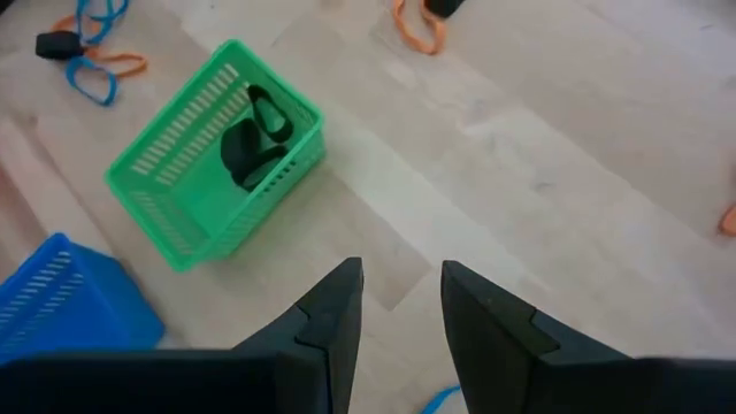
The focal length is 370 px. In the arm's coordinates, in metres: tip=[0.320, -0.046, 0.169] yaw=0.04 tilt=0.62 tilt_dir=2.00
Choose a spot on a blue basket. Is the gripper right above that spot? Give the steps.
Blue basket: at (75, 306)
Where the gripper would land: (444, 281)
Gap right in the picture ≈ -0.326 m
Gap up in the picture ≈ -0.023 m
Picture right, in the arm's axes = (cos(yaw), sin(yaw)) = (cos(0.04), sin(0.04)) = (0.999, 0.040)
Picture up, in the arm's axes = (-sin(yaw), cos(yaw)) = (-0.040, 0.999)
Move = gap right × picture right + gap up × picture up = -0.326 × (0.999, 0.040) + (-0.023) × (-0.040, 0.999) = (-0.325, -0.036) m
New position = tip + move = (0.320, -0.046) + (-0.325, -0.036) = (-0.005, -0.082) m
Distance to move = √((-0.325)² + (-0.036)²) = 0.327 m
Lined up (within 0.02 m)? 0.327 ≥ 0.02, so no
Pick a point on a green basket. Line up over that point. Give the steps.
Green basket: at (198, 214)
Where the gripper would land: (444, 281)
Gap right in the picture ≈ -0.211 m
Gap up in the picture ≈ 0.057 m
Picture right, in the arm's axes = (cos(yaw), sin(yaw)) = (cos(0.04), sin(0.04)) = (0.999, 0.040)
Picture up, in the arm's axes = (-sin(yaw), cos(yaw)) = (-0.040, 0.999)
Move = gap right × picture right + gap up × picture up = -0.211 × (0.999, 0.040) + 0.057 × (-0.040, 0.999) = (-0.213, 0.049) m
New position = tip + move = (0.320, -0.046) + (-0.213, 0.049) = (0.107, 0.003) m
Distance to move = √((-0.213)² + 0.049²) = 0.219 m
Lined up before the move (within 0.02 m)? 0.219 ≥ 0.02, so no
